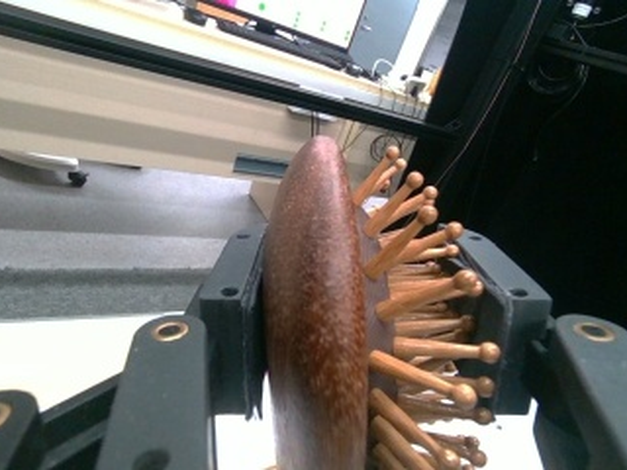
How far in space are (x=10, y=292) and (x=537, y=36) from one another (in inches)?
61.66

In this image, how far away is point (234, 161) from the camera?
4.527ft

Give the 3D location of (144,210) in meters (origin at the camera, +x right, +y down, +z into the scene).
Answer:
(-0.656, -0.095, 1.640)

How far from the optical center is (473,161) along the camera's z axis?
1293 millimetres

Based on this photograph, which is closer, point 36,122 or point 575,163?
point 36,122

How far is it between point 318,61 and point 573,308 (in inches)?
42.82

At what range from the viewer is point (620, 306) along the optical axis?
109.8 cm

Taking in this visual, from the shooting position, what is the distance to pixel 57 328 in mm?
328

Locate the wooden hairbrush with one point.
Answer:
[318,324]

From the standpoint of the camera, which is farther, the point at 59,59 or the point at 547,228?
the point at 547,228

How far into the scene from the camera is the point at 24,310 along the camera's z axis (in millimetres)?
1074

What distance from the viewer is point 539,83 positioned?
4.049ft

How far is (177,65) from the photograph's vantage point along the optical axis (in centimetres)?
84.6

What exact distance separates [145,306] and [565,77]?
136.5 centimetres

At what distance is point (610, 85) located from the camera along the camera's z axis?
111.5 centimetres

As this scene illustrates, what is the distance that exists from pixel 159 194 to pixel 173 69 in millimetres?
1023

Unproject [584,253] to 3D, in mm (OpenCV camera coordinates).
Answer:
(753, 52, 1174)

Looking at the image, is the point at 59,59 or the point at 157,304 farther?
the point at 157,304
